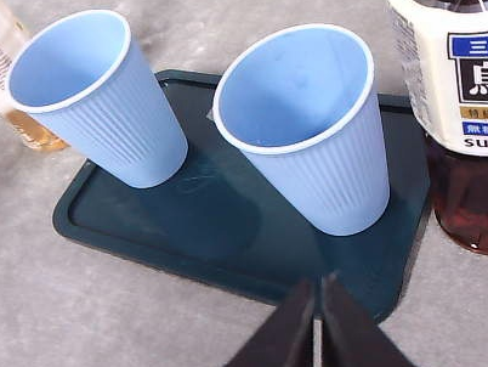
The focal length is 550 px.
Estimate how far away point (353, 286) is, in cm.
31.2
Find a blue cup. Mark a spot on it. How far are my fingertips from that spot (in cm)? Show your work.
Where the fingertips would meet: at (318, 297), depth ~ 12.3 cm
Blue cup: at (81, 77), depth ~ 37.5 cm
Ahead = object depth - fingertip depth = 37.5 - 12.3 = 25.2 cm
Right of the fingertips ~ -16.0 cm
Down from the fingertips ~ -9.0 cm
Total distance = sqrt(ahead**2 + right**2 + down**2) = sqrt(25.2**2 + (-16.0)**2 + (-9.0)**2) = 31.2 cm
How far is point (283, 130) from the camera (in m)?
0.329
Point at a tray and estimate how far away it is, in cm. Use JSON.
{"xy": [216, 227], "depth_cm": 36.4}
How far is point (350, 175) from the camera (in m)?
0.276
